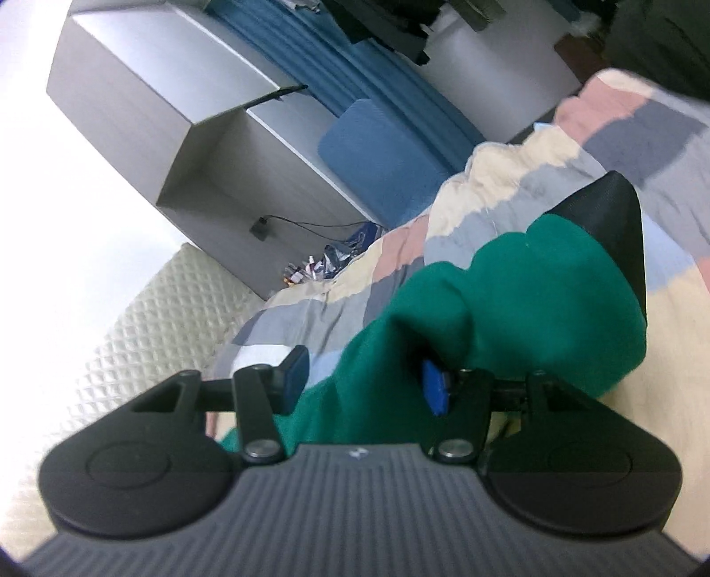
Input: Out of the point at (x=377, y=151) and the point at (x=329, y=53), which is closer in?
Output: point at (x=377, y=151)
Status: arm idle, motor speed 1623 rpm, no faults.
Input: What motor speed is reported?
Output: The reported motor speed is 1623 rpm.
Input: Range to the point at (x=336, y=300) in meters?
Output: 0.88
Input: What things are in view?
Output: I can see a black gripper, a green cloth with a black part, a patchwork-patterned bedspread, a grey shelf unit, a cable, blue curtain-like fabric and some dark clothes.
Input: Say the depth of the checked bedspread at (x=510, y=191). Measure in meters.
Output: 0.53
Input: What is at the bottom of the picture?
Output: A black robot gripper.
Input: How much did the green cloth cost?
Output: I can't tell the green cloth's price from a photo.
